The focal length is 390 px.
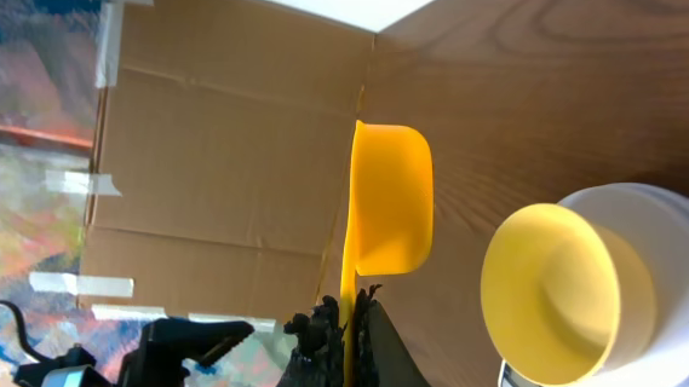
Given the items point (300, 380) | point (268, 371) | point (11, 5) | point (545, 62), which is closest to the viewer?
point (300, 380)

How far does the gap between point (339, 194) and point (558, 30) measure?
716 mm

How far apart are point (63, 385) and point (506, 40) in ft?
1.782

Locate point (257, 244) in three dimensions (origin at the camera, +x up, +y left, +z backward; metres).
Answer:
(-0.136, 0.231, -1.039)

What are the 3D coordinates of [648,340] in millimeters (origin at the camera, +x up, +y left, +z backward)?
(-88, -181, -237)

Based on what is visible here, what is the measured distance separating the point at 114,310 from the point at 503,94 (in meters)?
1.025

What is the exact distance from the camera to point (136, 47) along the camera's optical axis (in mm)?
879

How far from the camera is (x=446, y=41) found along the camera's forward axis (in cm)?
63.2

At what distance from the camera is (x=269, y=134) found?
38.78 inches

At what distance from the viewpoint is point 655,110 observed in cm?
29.8

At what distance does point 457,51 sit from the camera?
0.593 meters

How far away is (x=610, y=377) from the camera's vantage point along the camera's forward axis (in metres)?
0.260

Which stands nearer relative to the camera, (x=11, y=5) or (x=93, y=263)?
(x=11, y=5)

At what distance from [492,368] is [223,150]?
0.773 meters

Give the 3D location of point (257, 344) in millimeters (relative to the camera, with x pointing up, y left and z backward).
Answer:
(-423, 245, -1100)

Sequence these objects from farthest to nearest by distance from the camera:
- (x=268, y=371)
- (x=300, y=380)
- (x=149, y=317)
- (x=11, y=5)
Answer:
1. (x=268, y=371)
2. (x=149, y=317)
3. (x=11, y=5)
4. (x=300, y=380)

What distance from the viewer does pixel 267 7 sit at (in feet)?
3.034

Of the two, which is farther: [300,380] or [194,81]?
[194,81]

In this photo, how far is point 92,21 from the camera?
84.9 centimetres

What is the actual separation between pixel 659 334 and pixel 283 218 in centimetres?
87.6

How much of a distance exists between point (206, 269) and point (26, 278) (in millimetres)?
420

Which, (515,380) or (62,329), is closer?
(515,380)

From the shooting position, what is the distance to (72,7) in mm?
835
